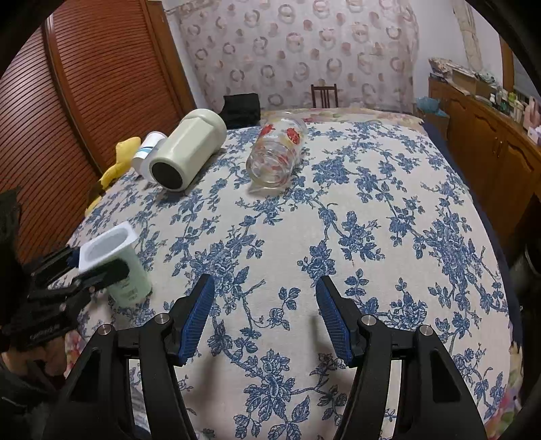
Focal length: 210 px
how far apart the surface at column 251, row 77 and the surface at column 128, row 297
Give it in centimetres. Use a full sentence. Measured in 3D, the distance from the surface at column 251, row 77 to the surface at column 128, row 297 is 213.7 centimetres.
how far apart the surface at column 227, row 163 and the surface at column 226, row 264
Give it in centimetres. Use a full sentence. Measured in 3D, the distance from the surface at column 227, row 163 to the surface at column 226, row 264 is 18.8 centimetres.
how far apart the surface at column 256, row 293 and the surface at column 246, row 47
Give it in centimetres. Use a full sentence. Measured in 3D, the distance from the surface at column 256, row 293 to the surface at column 246, row 47 is 215.2 centimetres.
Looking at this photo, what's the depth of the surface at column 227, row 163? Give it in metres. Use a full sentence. The surface at column 227, row 163 appears at a camera distance of 0.315 metres.
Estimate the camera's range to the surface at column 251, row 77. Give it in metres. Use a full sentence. From the viewpoint of this photo, the surface at column 251, row 77 is 1.666 metres away.
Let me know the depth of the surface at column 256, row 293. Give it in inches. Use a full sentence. The distance between the lens and the surface at column 256, row 293 is 6.2 inches.
